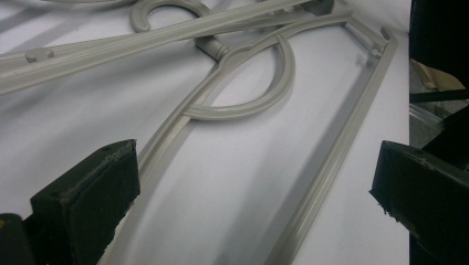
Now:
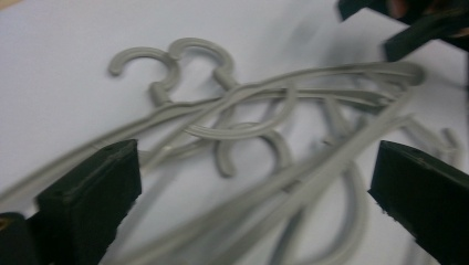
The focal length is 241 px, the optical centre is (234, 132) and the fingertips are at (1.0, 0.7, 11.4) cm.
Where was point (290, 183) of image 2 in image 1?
[206, 37]
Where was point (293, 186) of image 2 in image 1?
[210, 41]
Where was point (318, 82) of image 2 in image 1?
out of view
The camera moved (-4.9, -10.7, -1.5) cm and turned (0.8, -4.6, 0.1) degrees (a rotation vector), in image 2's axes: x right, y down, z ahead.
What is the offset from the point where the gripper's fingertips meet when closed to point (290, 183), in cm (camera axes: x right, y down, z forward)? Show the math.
Match in image 1: (206, 37)
Lens distortion: small
With the camera's turn undone = (206, 37) rotated by (-0.8, 4.6, -0.1) degrees = (225, 41)
Shift in y = 41 - 183 = -142 px
Pixels from centre = 41 - 132 = -91 px
Depth = (focal length * move down - pixels from centre * move ahead) / shift = (241 * (-10.7) - (-91) * (-1.5)) / (-142) = (-2578.7 - 136.5) / (-142) = -2715.2 / (-142) = 19.1 cm
Right of the camera = (x - centre x) * depth / focal length = (290 - 234) * 19.1 / 241 = 4.4 cm
Down from the camera = (y - centre y) * depth / focal length = (183 - 132) * 19.1 / 241 = 4.0 cm
From the fingertips = (right, down, depth) - fingertips = (4.4, 4.0, 19.1) - (1.0, 0.7, 11.4) = (3.4, 3.3, 7.7) cm
Would the fingertips close on that exact spot? no
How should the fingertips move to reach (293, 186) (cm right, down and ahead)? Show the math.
Match in image 1: (210, 41)
Lens distortion: small
With the camera's turn undone = (210, 41) rotated by (-0.8, 4.6, -0.1) degrees = (229, 45)
Shift in y = 45 - 186 = -141 px
Pixels from centre = 45 - 132 = -87 px
Depth = (focal length * move down - pixels from centre * move ahead) / shift = (241 * (-10.7) - (-87) * (-1.5)) / (-141) = (-2578.7 - 130.5) / (-141) = -2709.2 / (-141) = 19.2 cm
Right of the camera = (x - centre x) * depth / focal length = (293 - 234) * 19.2 / 241 = 4.7 cm
Down from the camera = (y - centre y) * depth / focal length = (186 - 132) * 19.2 / 241 = 4.3 cm
From the fingertips = (right, down, depth) - fingertips = (4.7, 4.3, 19.2) - (1.0, 0.7, 11.4) = (3.7, 3.6, 7.8) cm
Would the fingertips close on that exact spot? no
